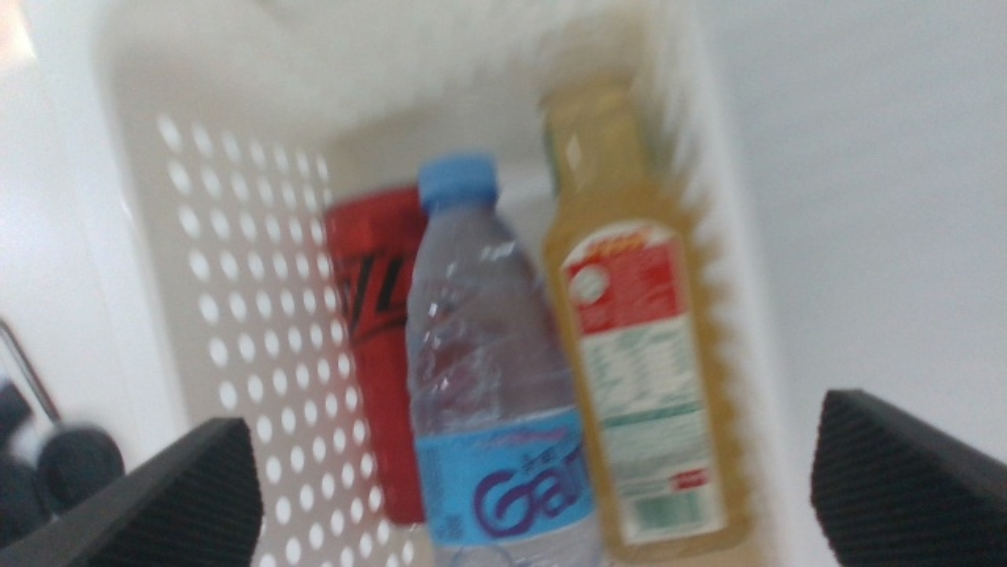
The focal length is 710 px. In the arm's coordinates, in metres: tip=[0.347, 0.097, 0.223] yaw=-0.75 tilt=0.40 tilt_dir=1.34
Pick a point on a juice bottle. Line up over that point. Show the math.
Juice bottle: at (638, 370)
Spot straight below the gripper: (598, 358)
Error right in the picture ≈ 0.014 m
Error up in the picture ≈ -0.005 m
Picture right, in the arm's axes = (cos(yaw), sin(yaw)) = (cos(-0.75), sin(-0.75)) = (0.732, -0.682)
Picture up, in the arm's axes = (-sin(yaw), cos(yaw)) = (0.682, 0.732)
Move = error right × picture right + error up × picture up = 0.014 × (0.732, -0.682) + (-0.005) × (0.682, 0.732) = (0.007, -0.013) m
New position = tip + move = (0.347, 0.097) + (0.007, -0.013) = (0.354, 0.084) m
Distance to move = √(0.007² + (-0.013)²) = 0.015 m
Lined up before the move (within 0.02 m)? 0.015 < 0.02, so yes
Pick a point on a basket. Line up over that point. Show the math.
Basket: at (189, 205)
Spot straight below the gripper: (598, 358)
Error right in the picture ≈ -0.137 m
Error up in the picture ≈ 0.059 m
Picture right, in the arm's axes = (cos(yaw), sin(yaw)) = (cos(-0.75), sin(-0.75)) = (0.732, -0.682)
Picture up, in the arm's axes = (-sin(yaw), cos(yaw)) = (0.682, 0.732)
Move = error right × picture right + error up × picture up = -0.137 × (0.732, -0.682) + 0.059 × (0.682, 0.732) = (-0.060, 0.137) m
New position = tip + move = (0.347, 0.097) + (-0.060, 0.137) = (0.287, 0.234) m
Distance to move = √((-0.060)² + 0.137²) = 0.150 m
Lined up before the move (within 0.02 m)? 0.150 ≥ 0.02, so no
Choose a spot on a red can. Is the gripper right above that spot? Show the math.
Red can: at (372, 300)
Spot straight below the gripper: (598, 358)
Error right in the picture ≈ -0.100 m
Error up in the picture ≈ 0.022 m
Picture right, in the arm's axes = (cos(yaw), sin(yaw)) = (cos(-0.75), sin(-0.75)) = (0.732, -0.682)
Picture up, in the arm's axes = (-sin(yaw), cos(yaw)) = (0.682, 0.732)
Move = error right × picture right + error up × picture up = -0.100 × (0.732, -0.682) + 0.022 × (0.682, 0.732) = (-0.058, 0.084) m
New position = tip + move = (0.347, 0.097) + (-0.058, 0.084) = (0.289, 0.181) m
Distance to move = √((-0.058)² + 0.084²) = 0.102 m
Lined up (within 0.02 m)? 0.102 ≥ 0.02, so no
